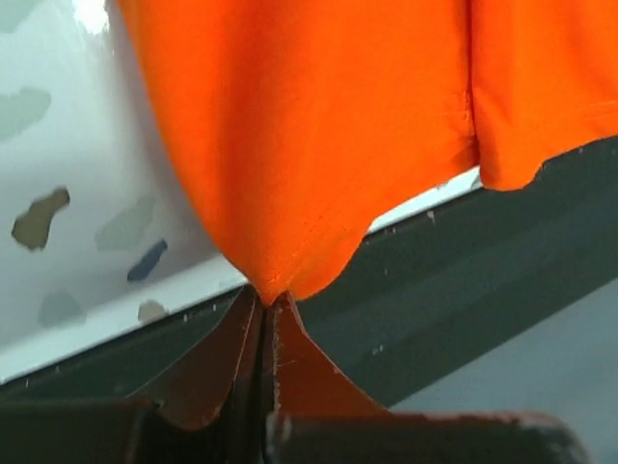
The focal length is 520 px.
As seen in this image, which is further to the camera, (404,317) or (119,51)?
(404,317)

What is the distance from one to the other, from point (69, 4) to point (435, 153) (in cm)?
11.7

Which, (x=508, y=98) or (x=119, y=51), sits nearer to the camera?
(x=119, y=51)

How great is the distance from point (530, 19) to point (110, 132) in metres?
0.13

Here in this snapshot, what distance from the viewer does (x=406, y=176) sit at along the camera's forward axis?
0.560 feet

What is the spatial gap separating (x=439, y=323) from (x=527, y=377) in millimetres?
136

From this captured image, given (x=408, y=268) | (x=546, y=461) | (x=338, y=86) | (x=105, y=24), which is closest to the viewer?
(x=546, y=461)

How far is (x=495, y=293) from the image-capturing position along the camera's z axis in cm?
26.5

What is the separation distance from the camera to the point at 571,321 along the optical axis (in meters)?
0.34

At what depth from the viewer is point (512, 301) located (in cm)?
28.0

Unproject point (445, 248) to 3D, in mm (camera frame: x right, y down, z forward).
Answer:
(58, 7, 225)

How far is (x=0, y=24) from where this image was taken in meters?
0.10

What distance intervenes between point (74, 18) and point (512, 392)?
13.25 inches

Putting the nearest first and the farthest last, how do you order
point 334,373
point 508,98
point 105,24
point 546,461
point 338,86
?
point 546,461 < point 334,373 < point 105,24 < point 338,86 < point 508,98

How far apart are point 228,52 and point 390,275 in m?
0.12

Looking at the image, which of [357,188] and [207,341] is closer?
[207,341]

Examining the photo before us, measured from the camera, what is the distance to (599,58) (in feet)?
0.59

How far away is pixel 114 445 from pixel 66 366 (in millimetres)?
143

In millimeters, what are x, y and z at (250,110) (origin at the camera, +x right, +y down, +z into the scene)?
(-15, -30, 127)

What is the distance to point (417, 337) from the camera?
0.25 metres

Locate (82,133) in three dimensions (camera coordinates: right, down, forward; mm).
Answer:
(-56, -24, 126)

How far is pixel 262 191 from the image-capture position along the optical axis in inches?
5.19

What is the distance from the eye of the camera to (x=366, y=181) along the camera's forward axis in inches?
6.19
